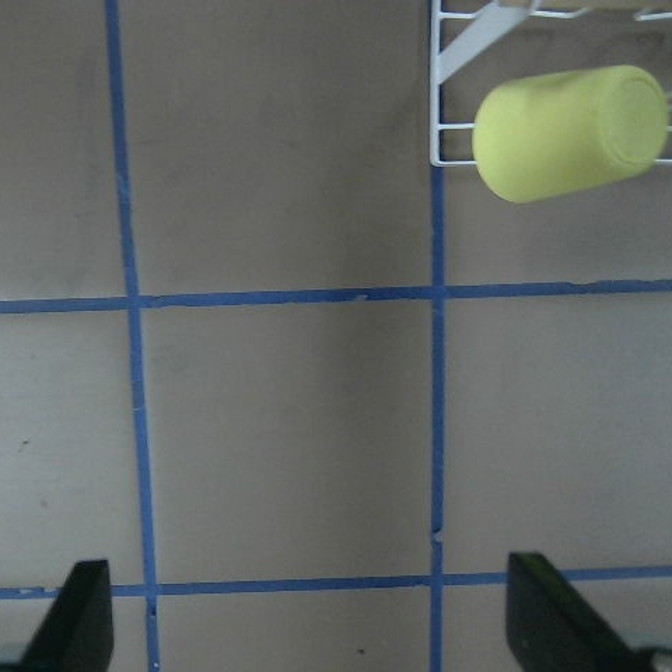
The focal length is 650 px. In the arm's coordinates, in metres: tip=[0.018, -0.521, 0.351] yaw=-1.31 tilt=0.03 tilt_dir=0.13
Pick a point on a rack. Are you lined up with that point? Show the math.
Rack: pixel (464, 49)
Going straight down, the gripper lands at: (271, 372)
Error right in the image ≈ 0.125 m
Error up in the image ≈ 0.218 m
Image right, in the arm's axes = (cos(yaw), sin(yaw)) = (cos(-1.31), sin(-1.31)) = (0.258, -0.966)
Image up, in the arm's axes = (-sin(yaw), cos(yaw)) = (0.966, 0.258)
Move = error right * image right + error up * image up = 0.125 * (0.258, -0.966) + 0.218 * (0.966, 0.258) = (0.243, -0.065) m
Goal = tip + move = (0.018, -0.521) + (0.243, -0.065) = (0.261, -0.586) m
Distance to move = sqrt(0.243^2 + (-0.065)^2) = 0.252 m
Lined up (within 0.02 m)? 0.252 >= 0.02, so no
